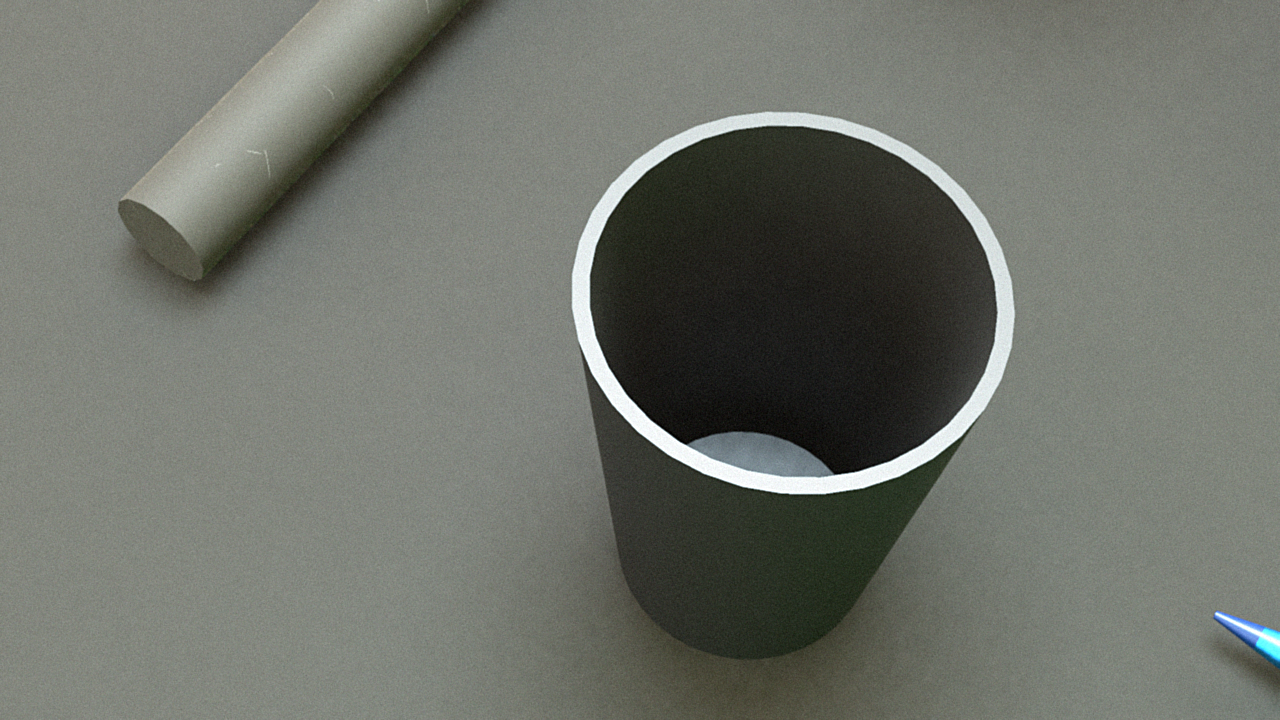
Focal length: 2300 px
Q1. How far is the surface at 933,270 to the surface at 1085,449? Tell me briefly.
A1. Somewhere around 9.8 cm.

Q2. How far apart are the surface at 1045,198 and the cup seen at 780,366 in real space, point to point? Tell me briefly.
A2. About 9.8 cm apart.

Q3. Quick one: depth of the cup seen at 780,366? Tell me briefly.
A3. That's 48.8 cm.

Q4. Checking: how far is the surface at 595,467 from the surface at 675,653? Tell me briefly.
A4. roughly 4.7 cm

